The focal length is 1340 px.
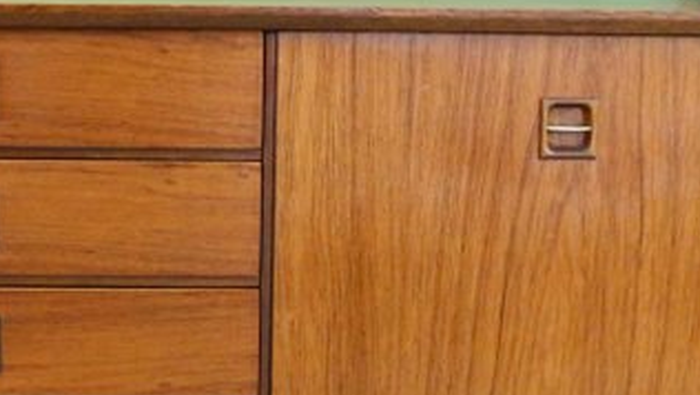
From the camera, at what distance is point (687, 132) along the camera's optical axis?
60.0 inches

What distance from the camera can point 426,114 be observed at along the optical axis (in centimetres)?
149

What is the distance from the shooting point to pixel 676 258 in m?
1.54

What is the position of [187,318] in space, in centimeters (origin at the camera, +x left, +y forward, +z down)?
(18, 150, 14)

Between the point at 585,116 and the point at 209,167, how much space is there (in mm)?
417

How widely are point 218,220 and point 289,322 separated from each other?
5.6 inches

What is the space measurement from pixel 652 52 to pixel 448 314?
1.18ft

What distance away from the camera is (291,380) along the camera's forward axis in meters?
1.52

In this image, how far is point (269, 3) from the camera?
1524mm

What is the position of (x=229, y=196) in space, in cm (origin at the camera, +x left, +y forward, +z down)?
(13, 148, 0)

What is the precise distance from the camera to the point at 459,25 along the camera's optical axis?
1.47 meters

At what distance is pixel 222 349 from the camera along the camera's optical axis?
151 cm

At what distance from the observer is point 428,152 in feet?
4.91

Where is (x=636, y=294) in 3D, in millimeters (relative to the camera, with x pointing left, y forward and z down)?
(-321, 1543, 109)

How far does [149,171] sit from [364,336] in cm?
31

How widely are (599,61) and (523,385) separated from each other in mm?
371

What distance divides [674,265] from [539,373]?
0.19 meters

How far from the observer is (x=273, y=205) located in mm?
1488
